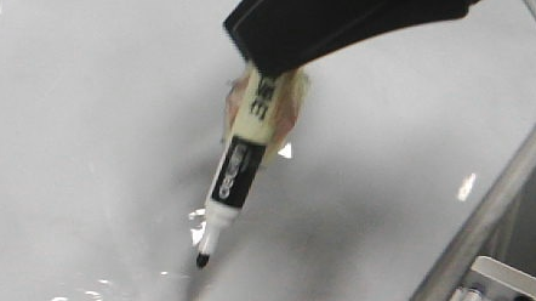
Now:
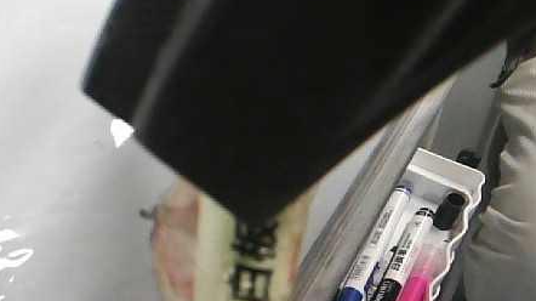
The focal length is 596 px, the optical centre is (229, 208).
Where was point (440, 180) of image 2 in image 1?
[510, 285]
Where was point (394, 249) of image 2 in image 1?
out of view
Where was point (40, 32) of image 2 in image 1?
hidden
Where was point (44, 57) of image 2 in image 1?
hidden
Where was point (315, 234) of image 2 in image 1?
out of view
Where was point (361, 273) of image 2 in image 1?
out of view
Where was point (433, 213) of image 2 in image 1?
out of view
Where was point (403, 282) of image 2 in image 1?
out of view
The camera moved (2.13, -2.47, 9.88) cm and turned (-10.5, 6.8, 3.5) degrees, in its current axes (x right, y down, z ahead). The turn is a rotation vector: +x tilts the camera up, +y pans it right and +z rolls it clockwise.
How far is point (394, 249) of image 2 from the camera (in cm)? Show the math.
Same point in image 1: out of view, so can't triangulate
Depth ~ 44.9 cm
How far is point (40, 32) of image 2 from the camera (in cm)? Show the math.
Same point in image 1: hidden, so can't triangulate
Depth ~ 17.4 cm
